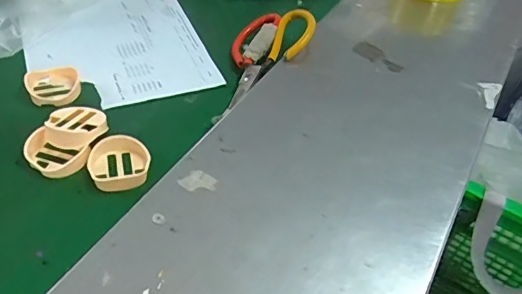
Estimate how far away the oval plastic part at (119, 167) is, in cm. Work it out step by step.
Edges: (86, 162), (150, 162)
Real span ~ 6.2 cm
Apparent span = 150 - 86 = 64 px
Focal length ~ 470 px
Depth = focal length * real span / apparent span = 470 * 6.2 / 64 = 45.5 cm
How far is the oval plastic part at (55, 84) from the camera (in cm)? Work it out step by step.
Edges: (24, 85), (80, 85)
Real span ~ 6.3 cm
Apparent span = 80 - 24 = 56 px
Depth = focal length * real span / apparent span = 470 * 6.3 / 56 = 52.9 cm
